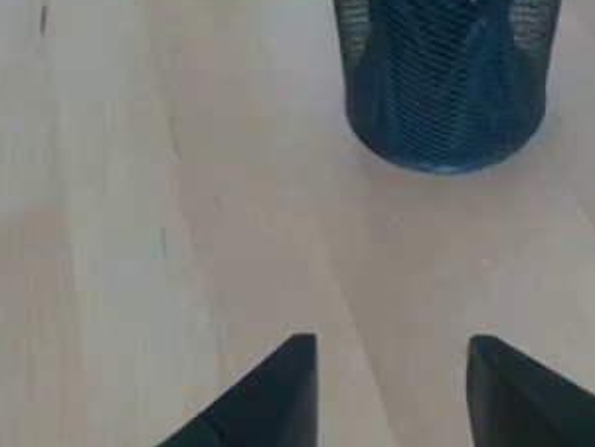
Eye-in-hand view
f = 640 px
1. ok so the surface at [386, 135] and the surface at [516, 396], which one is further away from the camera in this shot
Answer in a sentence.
The surface at [386, 135] sits farther back.
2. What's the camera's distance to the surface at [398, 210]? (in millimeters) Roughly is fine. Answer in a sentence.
It's 250 mm away.
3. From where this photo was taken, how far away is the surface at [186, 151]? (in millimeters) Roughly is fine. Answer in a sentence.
It's 287 mm away.
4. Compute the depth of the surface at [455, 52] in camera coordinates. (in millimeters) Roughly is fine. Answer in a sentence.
The depth is 214 mm.
